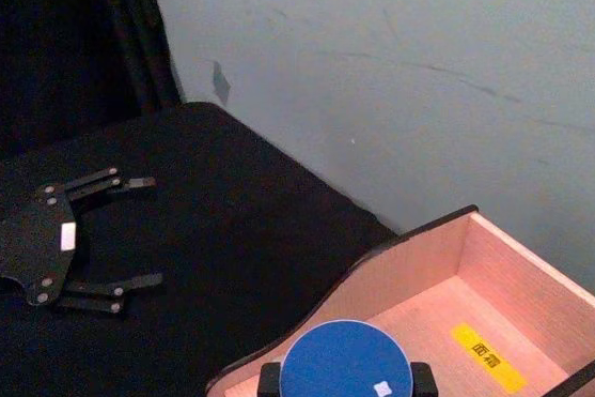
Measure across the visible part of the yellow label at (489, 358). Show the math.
True size ≈ 4.8 cm
Edge pixels: (457, 326), (519, 388)
Size in pixels = √((519 - 457)² + (388 - 326)²) = 88 px
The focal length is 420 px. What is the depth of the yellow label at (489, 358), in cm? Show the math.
Distance from the camera = focal length · true size / size in pixels = 420 · 4.8 / 88 = 22.9 cm
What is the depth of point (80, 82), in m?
0.731
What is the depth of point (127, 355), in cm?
35.9
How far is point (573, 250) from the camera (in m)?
0.294
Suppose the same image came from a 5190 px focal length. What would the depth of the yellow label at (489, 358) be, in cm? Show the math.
Distance from the camera = focal length · true size / size in pixels = 5190 · 4.8 / 88 = 283.1 cm
